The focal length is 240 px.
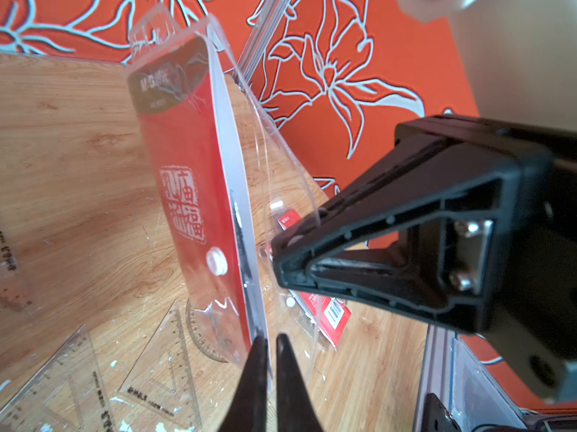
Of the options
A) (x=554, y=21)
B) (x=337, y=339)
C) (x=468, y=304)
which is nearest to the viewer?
(x=554, y=21)

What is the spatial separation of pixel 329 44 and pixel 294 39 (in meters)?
0.090

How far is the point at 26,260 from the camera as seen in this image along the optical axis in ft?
0.659

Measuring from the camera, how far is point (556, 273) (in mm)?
81

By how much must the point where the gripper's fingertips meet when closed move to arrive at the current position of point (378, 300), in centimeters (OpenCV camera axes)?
(4.5, -1.4, 1.1)

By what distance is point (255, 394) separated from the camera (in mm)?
68

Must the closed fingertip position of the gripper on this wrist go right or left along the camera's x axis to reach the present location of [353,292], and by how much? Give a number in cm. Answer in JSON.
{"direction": "right", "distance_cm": 3.5}

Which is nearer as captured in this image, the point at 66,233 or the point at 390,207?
the point at 390,207

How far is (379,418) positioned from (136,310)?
34.1 cm

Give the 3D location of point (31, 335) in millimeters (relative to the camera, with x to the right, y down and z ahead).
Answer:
(-207, 90, 182)

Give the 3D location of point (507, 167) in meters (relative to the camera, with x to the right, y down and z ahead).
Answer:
(0.064, -0.013, 0.076)

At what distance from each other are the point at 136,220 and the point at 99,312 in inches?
3.98

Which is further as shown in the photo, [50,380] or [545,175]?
[50,380]

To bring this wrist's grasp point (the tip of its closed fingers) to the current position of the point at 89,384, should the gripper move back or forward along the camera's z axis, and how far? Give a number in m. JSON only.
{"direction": "forward", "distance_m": 0.093}

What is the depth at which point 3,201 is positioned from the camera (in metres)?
0.210

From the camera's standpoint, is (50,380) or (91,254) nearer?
(50,380)

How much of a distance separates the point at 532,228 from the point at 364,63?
529 mm

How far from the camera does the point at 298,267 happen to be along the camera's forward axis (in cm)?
10.2

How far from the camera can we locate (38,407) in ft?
0.552

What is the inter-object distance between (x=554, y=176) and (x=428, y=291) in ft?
0.173

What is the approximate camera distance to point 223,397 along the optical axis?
9.62 inches

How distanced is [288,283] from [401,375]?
1.363ft

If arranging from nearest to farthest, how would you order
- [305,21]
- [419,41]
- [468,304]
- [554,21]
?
[554,21], [468,304], [419,41], [305,21]

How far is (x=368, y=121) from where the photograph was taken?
1.788ft

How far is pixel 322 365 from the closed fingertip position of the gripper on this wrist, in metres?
0.279

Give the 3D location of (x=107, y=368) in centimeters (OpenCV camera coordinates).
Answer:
(-15.7, 12.3, 20.1)

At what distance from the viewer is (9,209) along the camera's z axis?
8.27 inches
